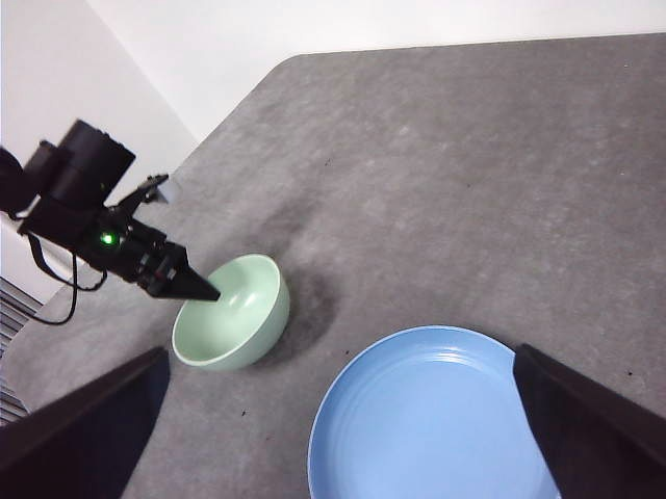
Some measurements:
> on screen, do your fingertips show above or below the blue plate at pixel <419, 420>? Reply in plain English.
The fingertips appear above the blue plate at pixel <419, 420> in the image.
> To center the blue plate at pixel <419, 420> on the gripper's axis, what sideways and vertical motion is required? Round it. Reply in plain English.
7 cm right and 21 cm down to line up with the blue plate at pixel <419, 420>.
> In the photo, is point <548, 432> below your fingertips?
Yep.
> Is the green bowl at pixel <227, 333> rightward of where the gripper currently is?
nope
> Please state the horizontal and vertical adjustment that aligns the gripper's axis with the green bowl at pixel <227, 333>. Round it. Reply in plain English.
In the gripper's own frame, pointing the fingers straight at the green bowl at pixel <227, 333> calls for a shift of 13 cm left and 21 cm down.
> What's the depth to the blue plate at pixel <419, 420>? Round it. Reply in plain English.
It's roughly 39 cm from the lens.
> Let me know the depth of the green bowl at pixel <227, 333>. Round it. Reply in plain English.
54 cm or so.
